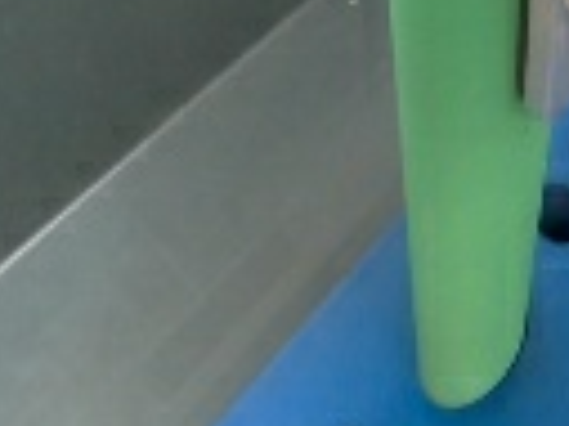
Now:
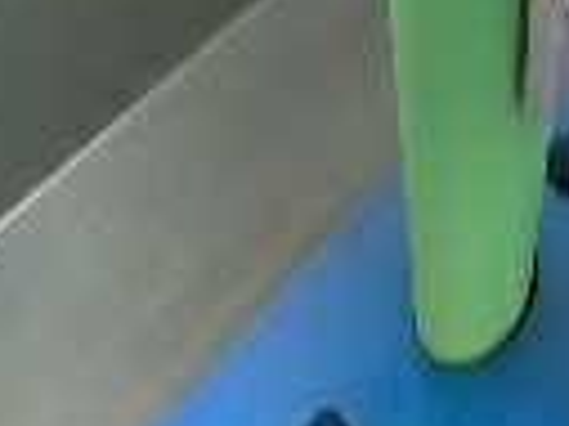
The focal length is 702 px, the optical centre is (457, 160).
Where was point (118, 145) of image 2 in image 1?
[132, 177]
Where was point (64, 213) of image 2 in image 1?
[83, 241]
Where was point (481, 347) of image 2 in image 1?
[479, 384]
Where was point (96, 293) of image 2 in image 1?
[115, 318]
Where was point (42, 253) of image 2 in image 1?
[63, 279]
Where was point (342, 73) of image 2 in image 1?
[343, 112]
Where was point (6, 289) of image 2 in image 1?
[30, 313]
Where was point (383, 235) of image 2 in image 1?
[391, 273]
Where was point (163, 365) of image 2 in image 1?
[181, 387]
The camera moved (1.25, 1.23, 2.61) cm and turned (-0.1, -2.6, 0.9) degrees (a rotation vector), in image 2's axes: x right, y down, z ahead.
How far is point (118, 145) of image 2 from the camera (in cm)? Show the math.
In image 1: (132, 177)
Lens distortion: small
With the camera's turn undone = (132, 177) rotated by (0.1, 2.6, -0.9) degrees = (170, 180)
Disparity in x = 170 - 118 = 52 px
Pixels from centre = 170 - 457 = -287 px
Depth = (focal length · move right - pixels from centre · move ahead) / disparity = (702 · 1.25 - (-287) · 2.61) / 52 = (877.5 - (-749.07)) / 52 = 1626.57 / 52 = 31.3 cm
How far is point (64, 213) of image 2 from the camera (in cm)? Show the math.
In image 1: (83, 241)
Lens distortion: small, but non-square pixels can throw off triangulation
Depth ≈ 29.1 cm
